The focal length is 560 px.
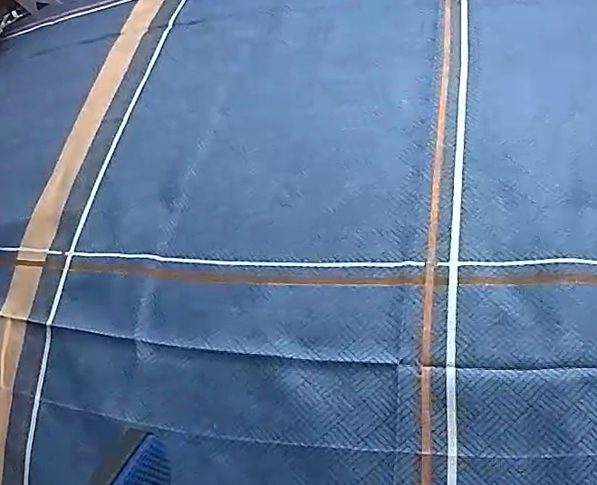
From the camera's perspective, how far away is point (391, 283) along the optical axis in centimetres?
22.5

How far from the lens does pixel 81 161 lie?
1.065 ft

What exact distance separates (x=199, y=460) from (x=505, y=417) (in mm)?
123

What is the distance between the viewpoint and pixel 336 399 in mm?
209

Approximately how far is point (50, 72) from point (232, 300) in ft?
0.902

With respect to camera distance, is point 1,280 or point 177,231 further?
point 1,280

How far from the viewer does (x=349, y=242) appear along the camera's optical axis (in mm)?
241

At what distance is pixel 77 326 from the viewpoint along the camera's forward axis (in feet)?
0.871

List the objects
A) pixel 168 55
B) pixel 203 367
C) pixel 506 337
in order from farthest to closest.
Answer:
1. pixel 168 55
2. pixel 203 367
3. pixel 506 337

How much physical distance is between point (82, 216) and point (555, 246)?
0.806 ft

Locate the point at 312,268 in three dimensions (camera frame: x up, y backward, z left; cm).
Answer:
(-1.1, -24.0, -0.6)

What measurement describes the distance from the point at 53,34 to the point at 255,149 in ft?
0.895

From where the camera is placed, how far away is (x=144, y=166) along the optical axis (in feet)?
0.996

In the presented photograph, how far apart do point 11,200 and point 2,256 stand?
0.042m

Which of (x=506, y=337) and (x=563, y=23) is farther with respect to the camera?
(x=563, y=23)

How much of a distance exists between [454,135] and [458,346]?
103 mm

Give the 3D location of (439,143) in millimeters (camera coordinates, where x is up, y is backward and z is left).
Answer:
(47, -251, -65)

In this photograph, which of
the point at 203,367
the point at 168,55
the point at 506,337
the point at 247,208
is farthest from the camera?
the point at 168,55

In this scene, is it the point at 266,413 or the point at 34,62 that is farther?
the point at 34,62

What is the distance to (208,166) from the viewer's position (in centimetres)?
28.7

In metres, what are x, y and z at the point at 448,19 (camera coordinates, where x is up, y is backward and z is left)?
(0.128, -0.290, -0.081)

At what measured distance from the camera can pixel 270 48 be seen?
320mm

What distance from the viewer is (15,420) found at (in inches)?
9.91
